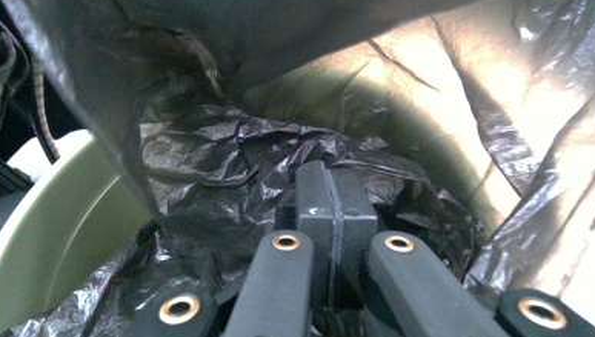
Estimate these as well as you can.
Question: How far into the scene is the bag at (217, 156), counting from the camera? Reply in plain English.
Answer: From the lens, the bag at (217, 156) is about 14.7cm away.

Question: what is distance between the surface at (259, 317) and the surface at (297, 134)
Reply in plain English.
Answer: The 3D distance between the surface at (259, 317) and the surface at (297, 134) comes to 10.8cm.

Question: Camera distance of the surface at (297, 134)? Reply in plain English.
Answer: Seen from the camera, the surface at (297, 134) lies at a depth of 15.3cm.

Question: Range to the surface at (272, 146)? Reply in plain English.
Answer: Along the camera's viewing axis, the surface at (272, 146) is 15.0cm out.

